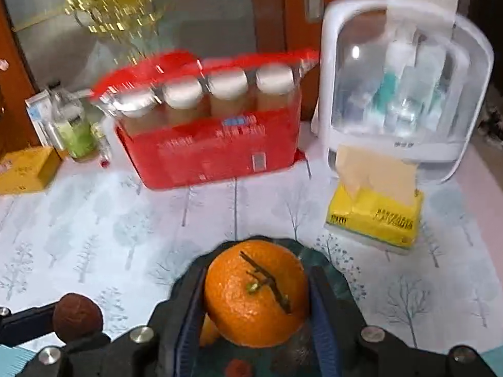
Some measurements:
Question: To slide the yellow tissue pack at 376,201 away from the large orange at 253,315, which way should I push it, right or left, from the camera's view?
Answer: right

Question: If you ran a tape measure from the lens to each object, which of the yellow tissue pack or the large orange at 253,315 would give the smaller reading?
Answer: the large orange

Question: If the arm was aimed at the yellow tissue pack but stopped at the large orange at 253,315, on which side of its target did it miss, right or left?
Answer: left

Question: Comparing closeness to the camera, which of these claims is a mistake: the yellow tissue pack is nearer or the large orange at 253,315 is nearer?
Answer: the yellow tissue pack is nearer

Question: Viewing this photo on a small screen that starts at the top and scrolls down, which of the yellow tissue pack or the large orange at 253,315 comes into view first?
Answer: the yellow tissue pack

